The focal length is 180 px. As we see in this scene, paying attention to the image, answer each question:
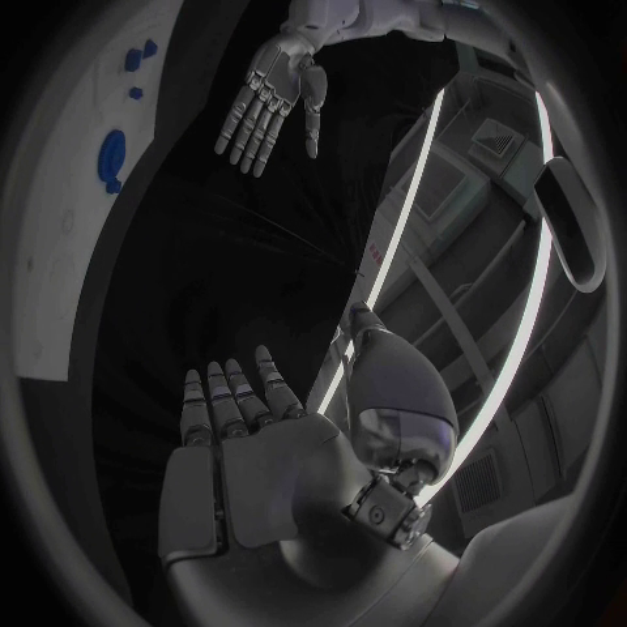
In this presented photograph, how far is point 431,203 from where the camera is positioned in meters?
1.85

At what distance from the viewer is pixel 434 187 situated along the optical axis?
179.7cm
